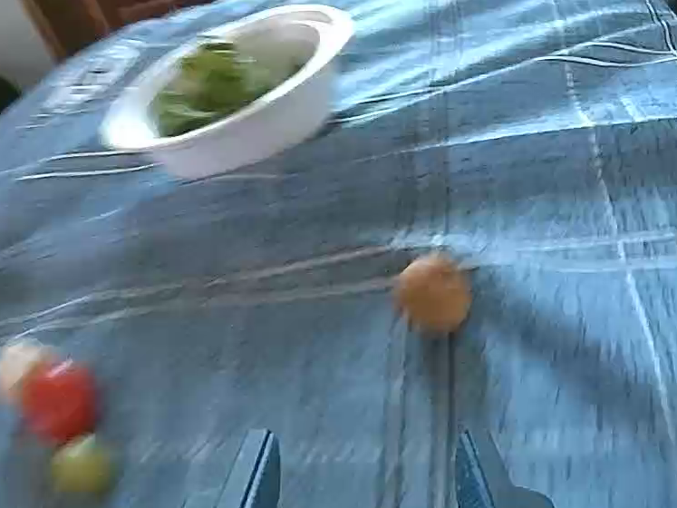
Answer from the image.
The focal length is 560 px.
### the small tan fruit, width
(Unit: centimeters) Format: JSON
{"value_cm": 2.8}

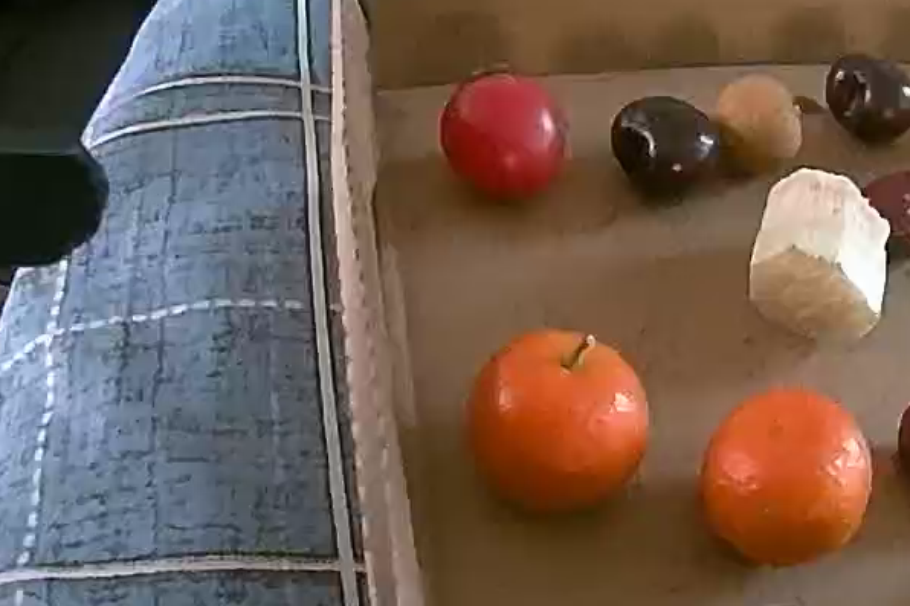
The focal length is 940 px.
### the red apple, width
(Unit: centimeters) Format: JSON
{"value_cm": 3.1}

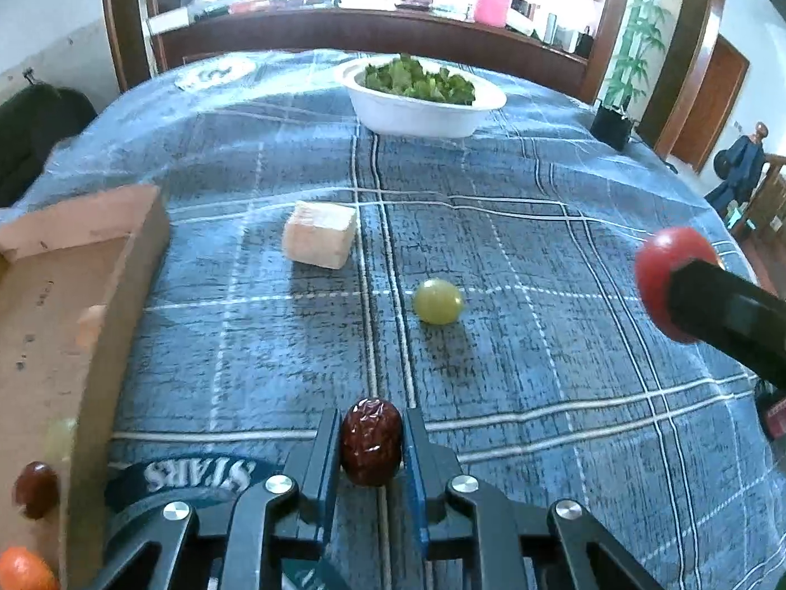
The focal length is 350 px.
### the green grape, width
(Unit: centimeters) Format: JSON
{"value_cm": 2.3}

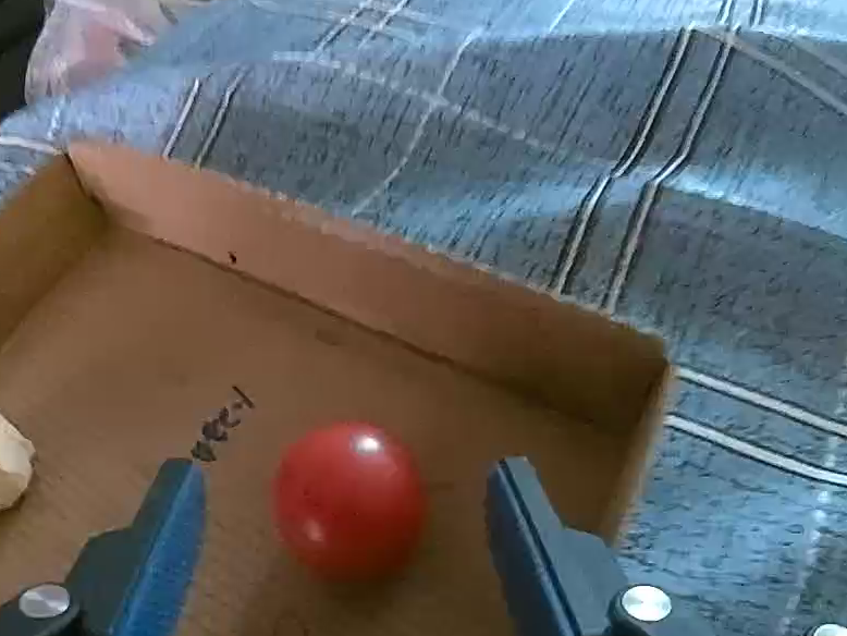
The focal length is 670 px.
### the tomato, width
(Unit: centimeters) Format: JSON
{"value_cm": 3.1}

